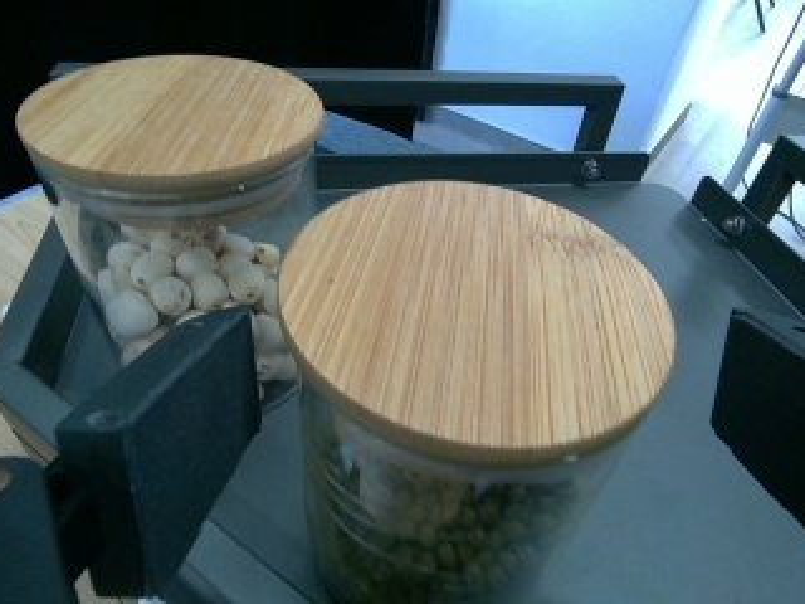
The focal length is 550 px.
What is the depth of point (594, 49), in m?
1.482
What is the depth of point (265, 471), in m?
0.155
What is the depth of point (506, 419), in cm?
7.3
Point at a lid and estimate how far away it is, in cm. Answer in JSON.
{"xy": [479, 328], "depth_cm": 8.5}
